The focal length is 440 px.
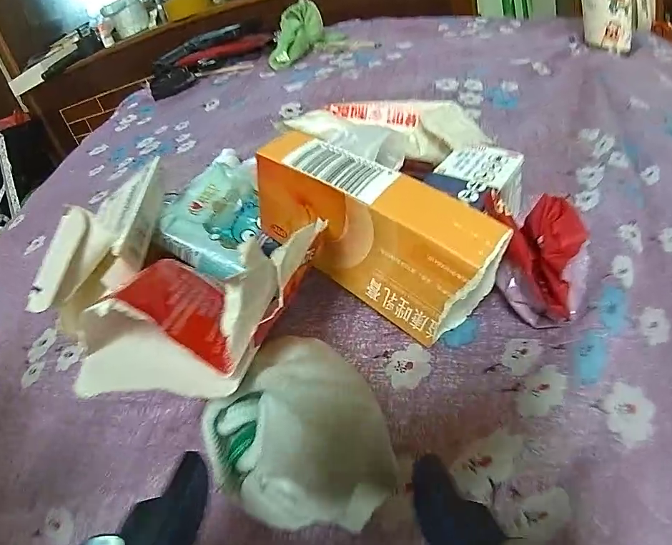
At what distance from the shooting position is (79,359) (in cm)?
20.8

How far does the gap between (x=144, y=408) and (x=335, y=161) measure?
13.5 cm

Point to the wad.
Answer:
[310, 448]

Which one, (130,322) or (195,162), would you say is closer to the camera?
(130,322)

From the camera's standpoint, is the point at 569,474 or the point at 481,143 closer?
the point at 569,474

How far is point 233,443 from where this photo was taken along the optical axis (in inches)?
5.02

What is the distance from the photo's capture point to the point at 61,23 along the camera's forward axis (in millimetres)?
1038

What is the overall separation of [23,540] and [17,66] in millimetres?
1417

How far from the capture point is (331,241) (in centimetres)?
18.1

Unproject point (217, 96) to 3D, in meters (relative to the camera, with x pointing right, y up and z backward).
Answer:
(-0.139, 0.220, -0.494)

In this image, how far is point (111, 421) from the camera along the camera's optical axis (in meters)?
0.173

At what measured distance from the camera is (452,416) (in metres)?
0.147

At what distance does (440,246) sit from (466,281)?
1.5 cm

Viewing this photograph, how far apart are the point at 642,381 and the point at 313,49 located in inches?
23.09

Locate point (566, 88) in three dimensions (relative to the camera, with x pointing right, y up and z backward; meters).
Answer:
(0.219, 0.184, -0.353)

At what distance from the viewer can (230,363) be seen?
0.361 ft

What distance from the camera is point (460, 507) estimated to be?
3.22 inches

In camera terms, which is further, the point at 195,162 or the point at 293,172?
the point at 195,162
